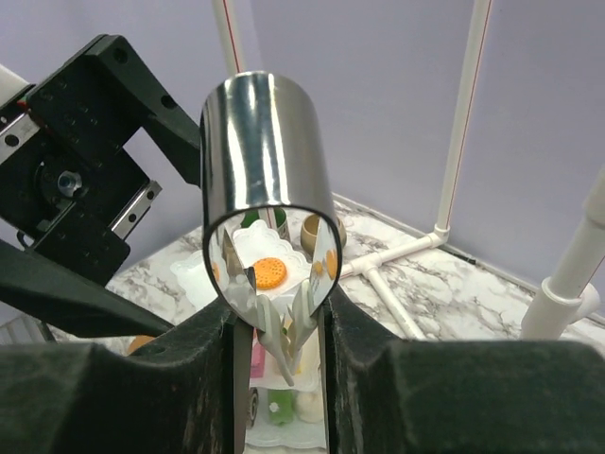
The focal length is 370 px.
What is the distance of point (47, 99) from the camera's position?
0.602ft

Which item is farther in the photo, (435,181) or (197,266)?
(435,181)

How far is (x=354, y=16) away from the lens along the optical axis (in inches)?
28.44

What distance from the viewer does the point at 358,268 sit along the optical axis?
780 millimetres

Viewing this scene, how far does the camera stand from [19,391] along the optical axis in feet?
0.104

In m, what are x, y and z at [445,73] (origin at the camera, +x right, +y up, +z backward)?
(0.248, 0.277, -0.651)

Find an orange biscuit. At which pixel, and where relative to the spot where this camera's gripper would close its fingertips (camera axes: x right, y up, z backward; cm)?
(269, 274), offset (-3.8, -3.6, -31.1)

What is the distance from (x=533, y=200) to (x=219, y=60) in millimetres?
749

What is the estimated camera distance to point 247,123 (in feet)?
0.295

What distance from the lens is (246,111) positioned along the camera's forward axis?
0.092 m

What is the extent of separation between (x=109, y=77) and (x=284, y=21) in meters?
0.774

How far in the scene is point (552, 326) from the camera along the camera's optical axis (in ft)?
1.105

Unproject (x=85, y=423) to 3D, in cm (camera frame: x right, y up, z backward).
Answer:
(-2.2, -1.9, -3.6)

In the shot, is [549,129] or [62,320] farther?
[549,129]

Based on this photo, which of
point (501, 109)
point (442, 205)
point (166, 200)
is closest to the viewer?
point (501, 109)

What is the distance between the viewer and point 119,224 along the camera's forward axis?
0.235 metres

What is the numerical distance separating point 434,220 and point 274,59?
0.569 metres

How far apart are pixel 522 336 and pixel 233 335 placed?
0.381 meters
